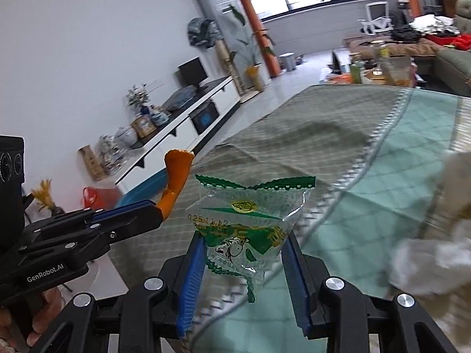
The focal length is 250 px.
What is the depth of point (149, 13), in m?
2.13
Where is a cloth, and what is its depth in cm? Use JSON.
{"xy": [366, 180], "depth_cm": 21.5}
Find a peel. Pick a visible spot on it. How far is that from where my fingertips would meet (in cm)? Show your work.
Where the fingertips would meet: pixel (244, 242), depth: about 12.9 cm
Peel: pixel (176, 176), depth: about 18.9 cm
Forward = object depth - fingertip depth = 18.9 - 12.9 = 6.0 cm
Right of the fingertips: about -5.3 cm
Down from the fingertips: about -3.6 cm
Straight-line distance = sqrt(forward^2 + right^2 + down^2) = sqrt(6.0^2 + (-5.3)^2 + (-3.6)^2) = 8.8 cm
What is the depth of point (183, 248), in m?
0.23
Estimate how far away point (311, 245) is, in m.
0.18
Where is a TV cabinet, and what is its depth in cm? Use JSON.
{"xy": [182, 132], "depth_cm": 208.0}
